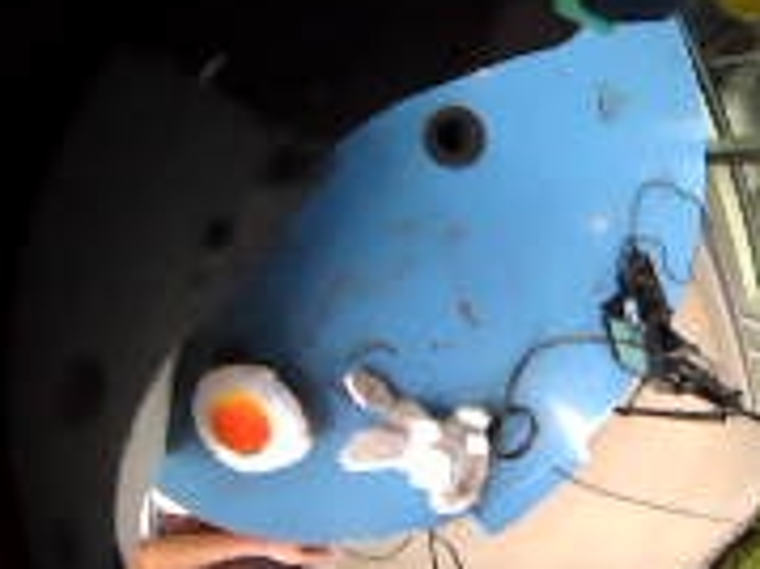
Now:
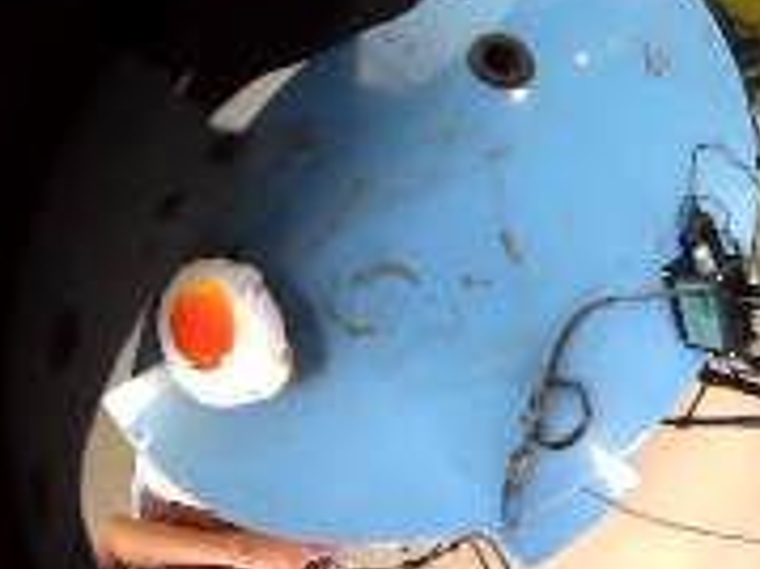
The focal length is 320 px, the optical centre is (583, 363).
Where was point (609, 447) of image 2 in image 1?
[556, 447]
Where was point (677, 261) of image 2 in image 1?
[614, 298]
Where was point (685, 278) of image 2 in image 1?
[618, 322]
